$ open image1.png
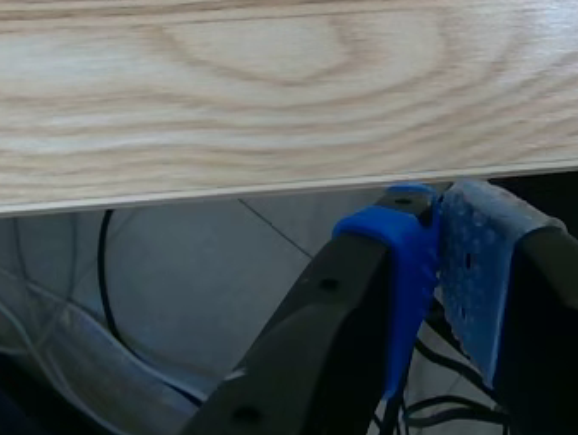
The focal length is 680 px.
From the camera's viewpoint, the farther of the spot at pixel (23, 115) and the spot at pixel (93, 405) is the spot at pixel (93, 405).
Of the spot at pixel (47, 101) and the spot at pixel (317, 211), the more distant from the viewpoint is the spot at pixel (317, 211).
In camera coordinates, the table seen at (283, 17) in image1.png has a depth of 0.138 m.
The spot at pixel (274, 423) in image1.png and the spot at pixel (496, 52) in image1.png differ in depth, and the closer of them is the spot at pixel (274, 423) in image1.png.
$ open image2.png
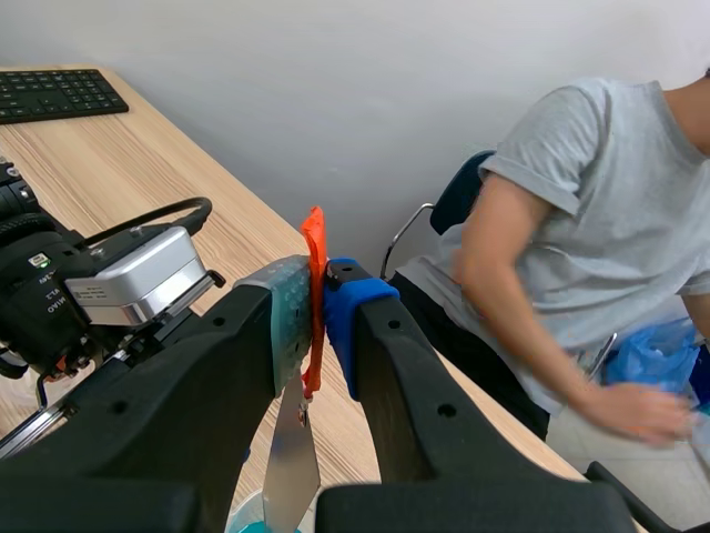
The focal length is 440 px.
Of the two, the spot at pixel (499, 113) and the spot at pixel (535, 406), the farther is the spot at pixel (499, 113).
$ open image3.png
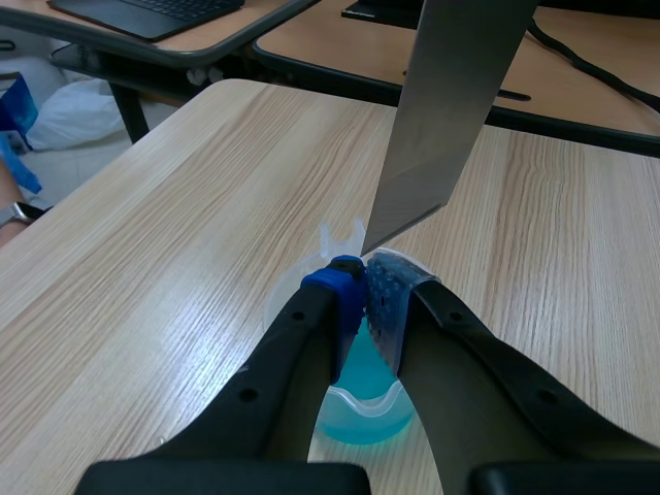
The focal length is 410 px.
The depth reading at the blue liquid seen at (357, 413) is 0.209 m.
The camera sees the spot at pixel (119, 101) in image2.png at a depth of 0.705 m.
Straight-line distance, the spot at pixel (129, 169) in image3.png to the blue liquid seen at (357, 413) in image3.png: 0.361 m.
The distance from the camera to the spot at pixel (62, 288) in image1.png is 0.896 m.
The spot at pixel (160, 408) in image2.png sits 0.063 m from the camera.
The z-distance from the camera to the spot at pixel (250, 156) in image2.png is 0.941 m.
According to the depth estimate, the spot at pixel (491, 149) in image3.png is 0.459 m from the camera.
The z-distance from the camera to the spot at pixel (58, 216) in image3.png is 0.379 m.
